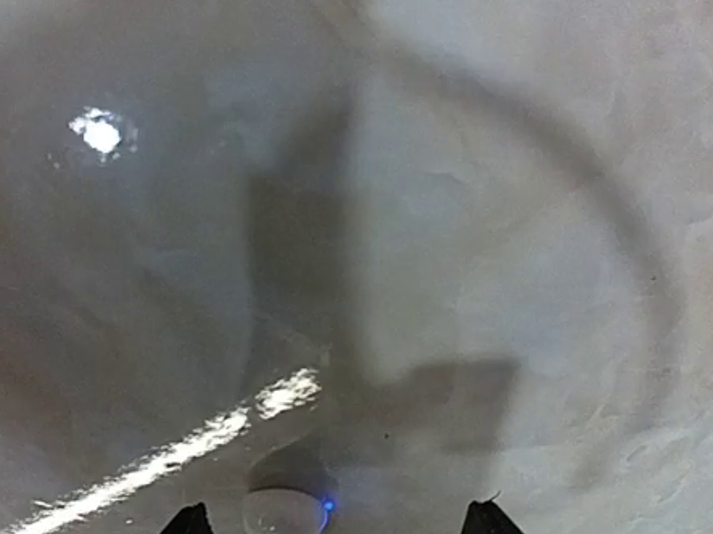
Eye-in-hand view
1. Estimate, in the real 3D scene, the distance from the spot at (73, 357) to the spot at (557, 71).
Approx. 96 mm.
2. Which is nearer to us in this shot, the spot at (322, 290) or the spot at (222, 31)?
The spot at (222, 31).
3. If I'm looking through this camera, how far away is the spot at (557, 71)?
Approx. 71 mm.
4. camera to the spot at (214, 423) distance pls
Approx. 104 mm.
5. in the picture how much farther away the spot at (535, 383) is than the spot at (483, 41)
Approx. 34 mm.
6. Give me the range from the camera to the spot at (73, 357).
Approx. 93 mm.
